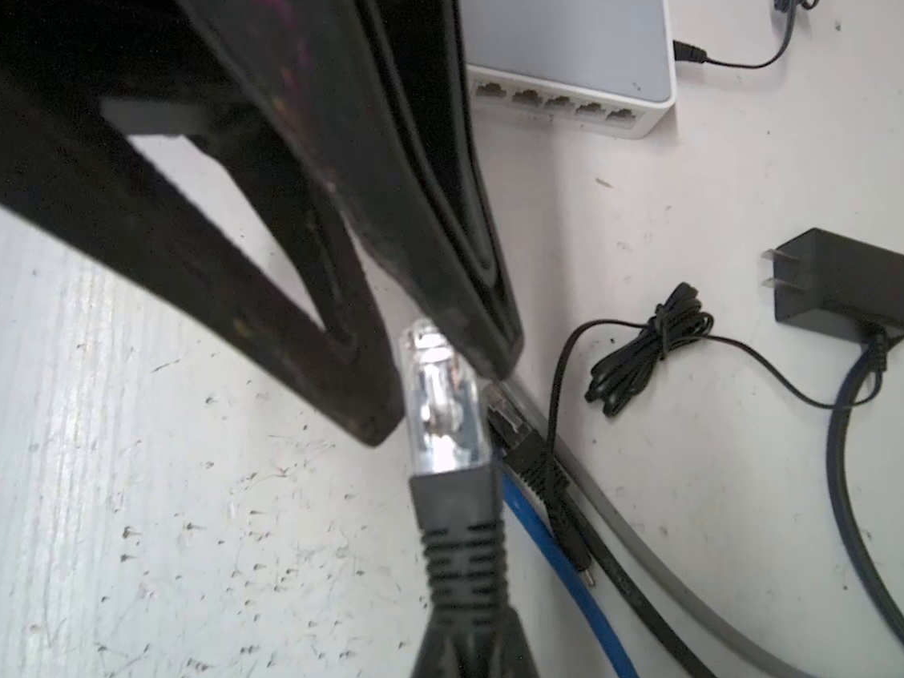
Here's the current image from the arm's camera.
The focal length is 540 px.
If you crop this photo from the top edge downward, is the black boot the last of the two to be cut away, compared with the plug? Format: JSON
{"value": "yes"}

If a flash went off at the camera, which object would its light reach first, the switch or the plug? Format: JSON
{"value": "the plug"}

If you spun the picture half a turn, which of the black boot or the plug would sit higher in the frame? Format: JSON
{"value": "the black boot"}

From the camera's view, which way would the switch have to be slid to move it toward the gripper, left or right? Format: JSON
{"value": "left"}

